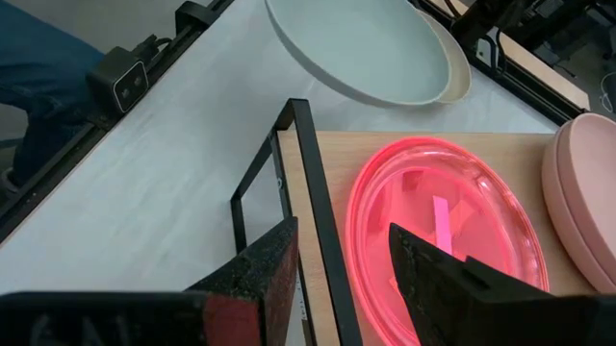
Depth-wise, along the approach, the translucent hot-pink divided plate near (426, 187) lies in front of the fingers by 106 millimetres.
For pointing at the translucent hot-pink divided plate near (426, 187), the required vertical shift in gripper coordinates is down.
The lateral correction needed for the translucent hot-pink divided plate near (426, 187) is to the right.
